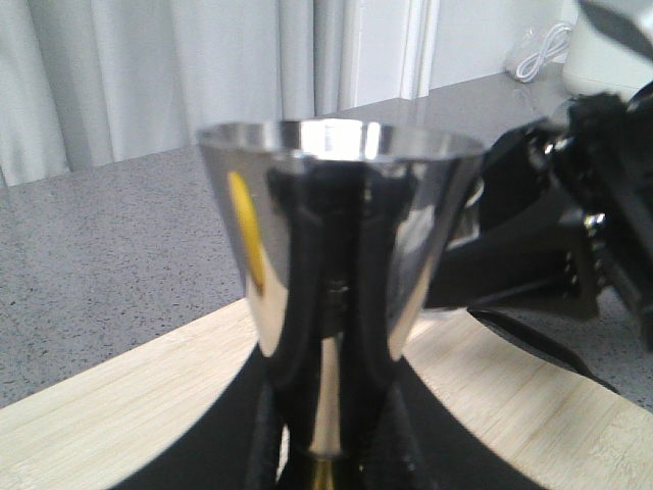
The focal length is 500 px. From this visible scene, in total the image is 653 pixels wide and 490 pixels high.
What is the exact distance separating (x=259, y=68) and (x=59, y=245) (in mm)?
360

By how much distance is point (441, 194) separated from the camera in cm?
6.7

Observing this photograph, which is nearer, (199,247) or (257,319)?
(257,319)

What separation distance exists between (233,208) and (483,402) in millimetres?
231

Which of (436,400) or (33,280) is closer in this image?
(436,400)

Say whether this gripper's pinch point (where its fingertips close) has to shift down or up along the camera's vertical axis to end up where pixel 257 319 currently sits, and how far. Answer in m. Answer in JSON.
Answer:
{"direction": "up", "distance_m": 0.018}

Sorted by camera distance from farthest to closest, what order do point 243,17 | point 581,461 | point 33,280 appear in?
1. point 243,17
2. point 33,280
3. point 581,461

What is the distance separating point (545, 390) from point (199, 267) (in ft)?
0.828

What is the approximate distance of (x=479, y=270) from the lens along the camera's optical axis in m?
0.211

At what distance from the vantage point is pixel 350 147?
0.125 meters

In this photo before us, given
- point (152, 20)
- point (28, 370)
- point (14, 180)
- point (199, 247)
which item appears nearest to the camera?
point (28, 370)

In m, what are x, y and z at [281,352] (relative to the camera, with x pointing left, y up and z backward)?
(0.007, -0.019, -0.075)

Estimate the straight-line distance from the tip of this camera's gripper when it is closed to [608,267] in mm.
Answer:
126

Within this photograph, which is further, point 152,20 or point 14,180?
point 152,20

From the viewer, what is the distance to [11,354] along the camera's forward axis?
0.300 metres

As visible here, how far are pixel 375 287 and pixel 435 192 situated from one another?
0.59 inches

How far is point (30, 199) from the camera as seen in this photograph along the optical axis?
1.584 feet

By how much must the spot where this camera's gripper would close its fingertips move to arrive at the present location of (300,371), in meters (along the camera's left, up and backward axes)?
(0.004, 0.011, 0.041)

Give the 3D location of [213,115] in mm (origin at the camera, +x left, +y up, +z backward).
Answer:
(149, 142, -661)

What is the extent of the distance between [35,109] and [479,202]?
449 mm

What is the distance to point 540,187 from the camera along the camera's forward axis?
24.1cm

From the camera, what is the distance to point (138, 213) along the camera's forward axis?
46.7cm

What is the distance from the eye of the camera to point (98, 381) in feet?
0.859

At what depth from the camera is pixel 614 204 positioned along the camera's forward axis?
0.621ft

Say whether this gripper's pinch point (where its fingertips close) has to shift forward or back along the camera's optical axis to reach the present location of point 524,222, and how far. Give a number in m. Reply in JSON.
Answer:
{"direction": "forward", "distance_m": 0.085}

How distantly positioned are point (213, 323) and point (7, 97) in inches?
13.68

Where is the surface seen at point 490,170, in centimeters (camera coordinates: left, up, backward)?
(-8.0, 2.6, -24.9)
